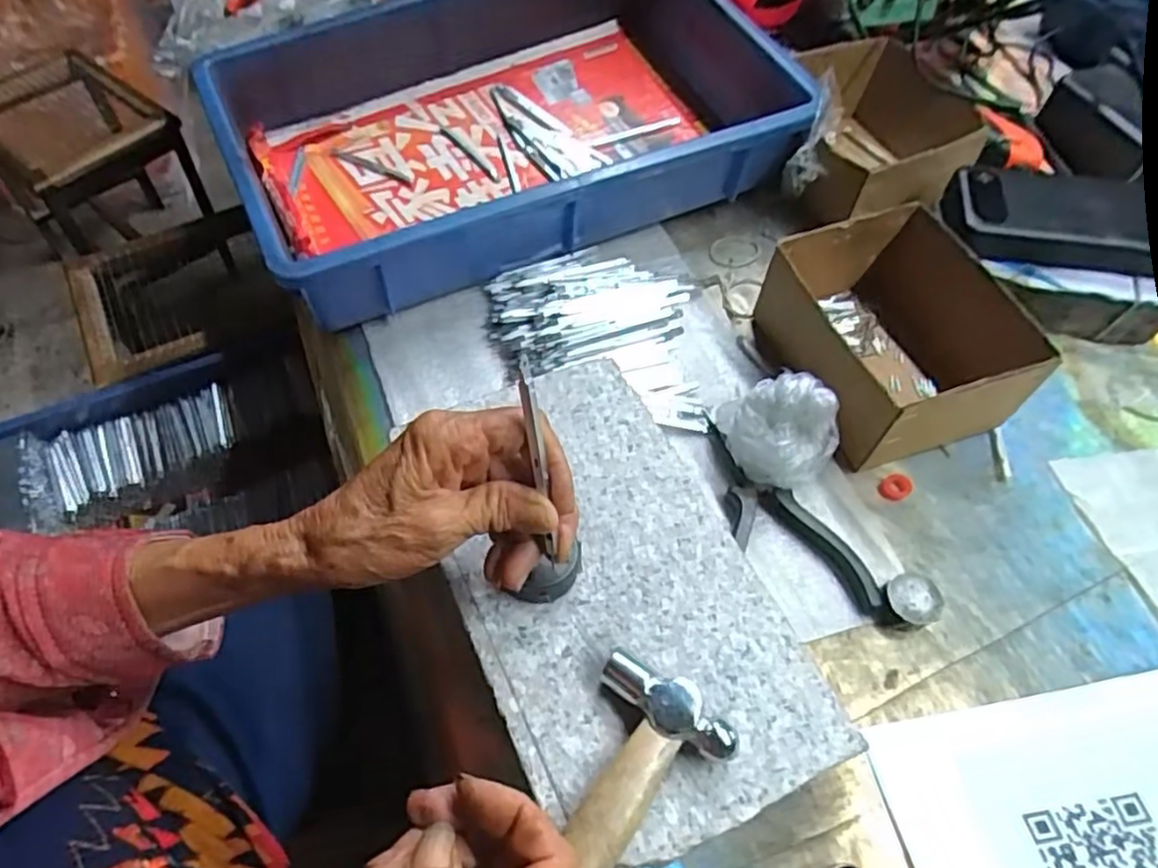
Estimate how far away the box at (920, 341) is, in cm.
46.4
